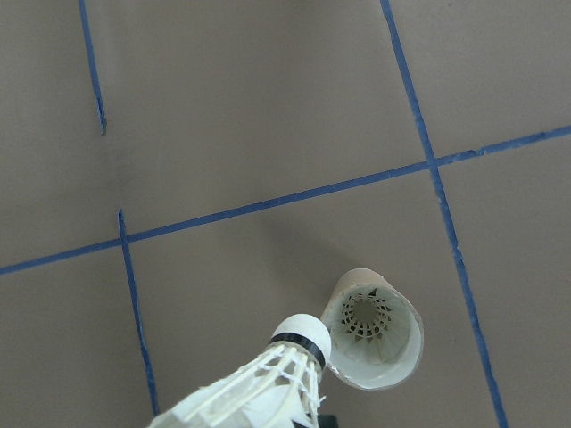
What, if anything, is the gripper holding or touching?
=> The white part at the bottom edge appears to be beside or against the pale cup-like object, but it is unclear whether it is holding it.
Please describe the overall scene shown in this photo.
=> The photo looks down on a plain greyish-brown surface divided into large rectangles by dark blue lines. A pale, hollow, cup-like object with ridges inside its base lies near the lower part of the view. A white mechanical part with a black band extends in from the bottom edge.
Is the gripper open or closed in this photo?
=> It is not clear from this view.
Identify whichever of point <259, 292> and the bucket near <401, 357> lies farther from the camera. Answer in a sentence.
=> Seen from the camera, of point <259, 292> and the bucket near <401, 357> the further one is point <259, 292>.
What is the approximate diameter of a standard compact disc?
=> About 12 centimetres
